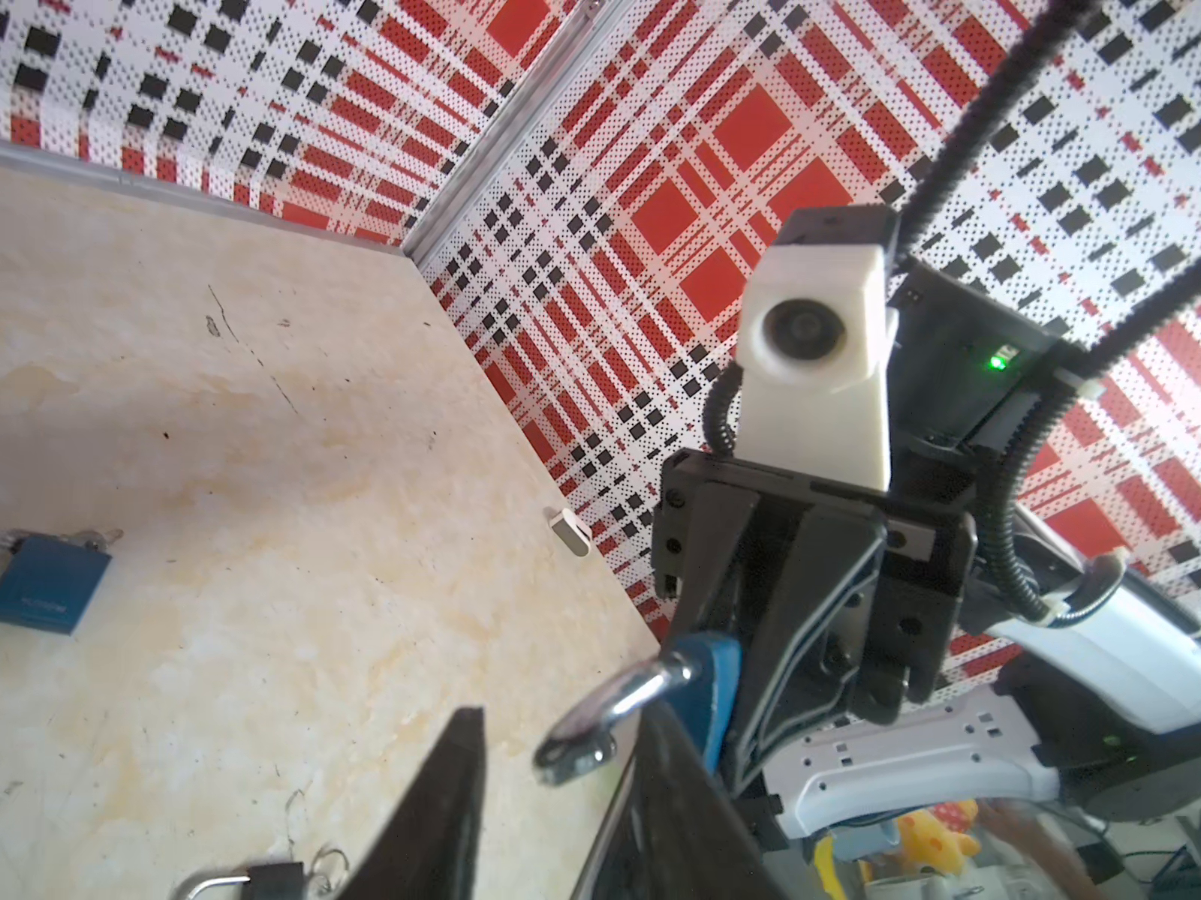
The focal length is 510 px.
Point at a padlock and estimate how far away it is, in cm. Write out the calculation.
Position in the image: (46, 586)
Edge pixels: (9, 622), (11, 529)
Size in the image = sqrt((11 - 9)^2 + (622 - 529)^2) = 93 px
Actual size: about 4.9 cm
Distance from the camera = focal length * actual size / size in the image = 510 * 4.9 / 93 = 26.9 cm
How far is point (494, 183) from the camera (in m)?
0.803
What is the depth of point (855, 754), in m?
0.400
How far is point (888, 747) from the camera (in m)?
0.393
